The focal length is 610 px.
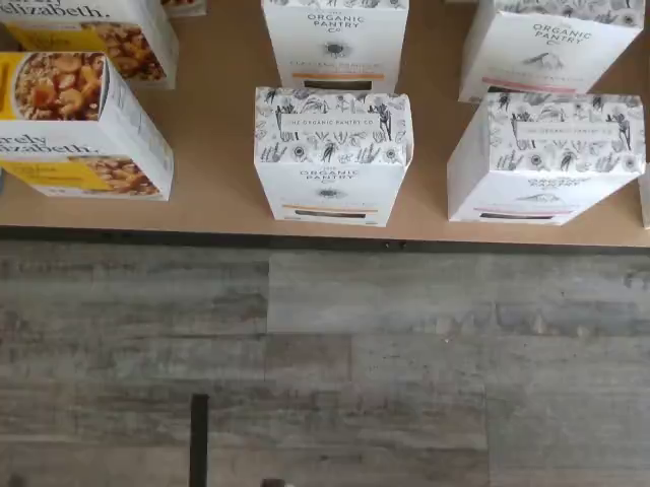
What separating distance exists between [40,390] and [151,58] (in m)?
0.384

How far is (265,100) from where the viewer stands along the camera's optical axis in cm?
48.1

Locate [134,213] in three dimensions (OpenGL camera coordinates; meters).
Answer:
(-0.212, 0.044, -0.654)

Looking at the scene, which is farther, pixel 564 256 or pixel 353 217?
pixel 564 256

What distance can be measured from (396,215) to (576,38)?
237 millimetres

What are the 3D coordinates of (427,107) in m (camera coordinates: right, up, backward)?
(0.103, 0.163, -0.678)

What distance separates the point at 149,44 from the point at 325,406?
0.416 meters

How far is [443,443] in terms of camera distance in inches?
26.44

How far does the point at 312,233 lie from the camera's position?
65.2cm

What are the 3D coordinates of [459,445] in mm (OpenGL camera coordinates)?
(137, -208, -671)

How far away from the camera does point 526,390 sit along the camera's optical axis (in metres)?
0.683

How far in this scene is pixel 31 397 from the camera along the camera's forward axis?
0.687 m

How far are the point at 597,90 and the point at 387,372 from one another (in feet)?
1.284

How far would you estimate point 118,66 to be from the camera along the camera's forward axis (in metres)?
0.629

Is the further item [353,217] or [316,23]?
[353,217]

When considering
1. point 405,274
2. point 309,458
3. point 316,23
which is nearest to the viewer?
point 316,23

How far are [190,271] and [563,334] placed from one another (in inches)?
17.06

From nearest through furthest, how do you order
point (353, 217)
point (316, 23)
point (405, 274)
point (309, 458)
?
point (316, 23) < point (353, 217) < point (309, 458) < point (405, 274)

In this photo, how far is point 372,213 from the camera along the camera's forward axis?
598mm

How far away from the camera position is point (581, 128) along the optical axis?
1.559 ft

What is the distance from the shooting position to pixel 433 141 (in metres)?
0.669

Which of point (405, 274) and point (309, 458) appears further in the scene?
point (405, 274)

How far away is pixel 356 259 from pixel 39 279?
37.0 cm
